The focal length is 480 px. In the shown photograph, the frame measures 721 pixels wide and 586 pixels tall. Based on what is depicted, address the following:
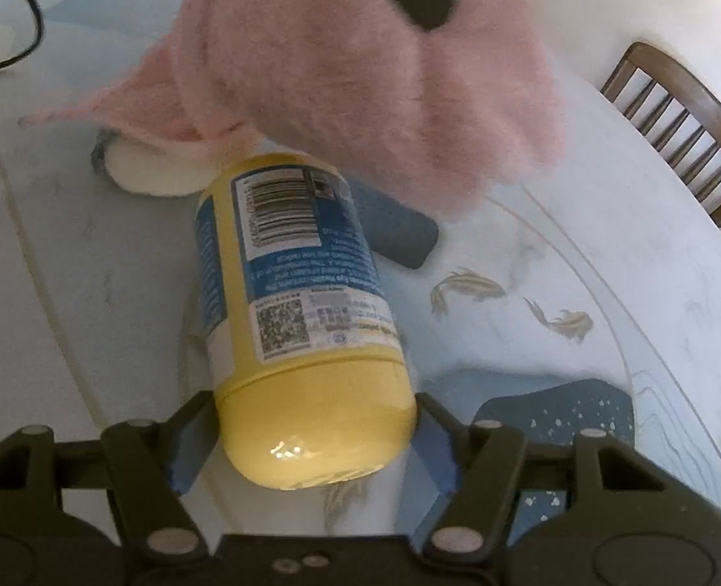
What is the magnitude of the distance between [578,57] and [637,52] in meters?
0.190

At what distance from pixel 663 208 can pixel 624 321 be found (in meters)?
0.200

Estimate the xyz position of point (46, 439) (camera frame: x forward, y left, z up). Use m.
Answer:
(0.073, 0.058, -0.028)

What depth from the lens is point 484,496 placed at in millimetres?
69

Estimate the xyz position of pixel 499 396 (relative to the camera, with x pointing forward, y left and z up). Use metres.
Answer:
(0.212, -0.065, -0.048)

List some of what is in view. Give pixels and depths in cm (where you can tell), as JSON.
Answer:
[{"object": "white lid", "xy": [153, 173], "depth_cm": 20.3}, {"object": "yellow container", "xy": [299, 313], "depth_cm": 12.3}, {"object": "pink cloth", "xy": [364, 63]}]

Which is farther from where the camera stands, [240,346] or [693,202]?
[693,202]

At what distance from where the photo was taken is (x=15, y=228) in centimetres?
17.4

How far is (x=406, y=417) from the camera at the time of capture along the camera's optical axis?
0.395 feet

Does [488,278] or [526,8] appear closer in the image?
[526,8]

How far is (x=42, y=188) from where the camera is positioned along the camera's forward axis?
0.189m

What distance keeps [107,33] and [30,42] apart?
5.8 cm

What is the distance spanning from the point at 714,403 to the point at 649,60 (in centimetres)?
92.1

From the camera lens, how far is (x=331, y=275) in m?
0.132

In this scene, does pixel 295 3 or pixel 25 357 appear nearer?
pixel 295 3

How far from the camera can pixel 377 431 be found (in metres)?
0.116

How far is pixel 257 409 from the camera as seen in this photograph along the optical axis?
0.372 ft

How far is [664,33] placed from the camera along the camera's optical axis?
83.8 cm
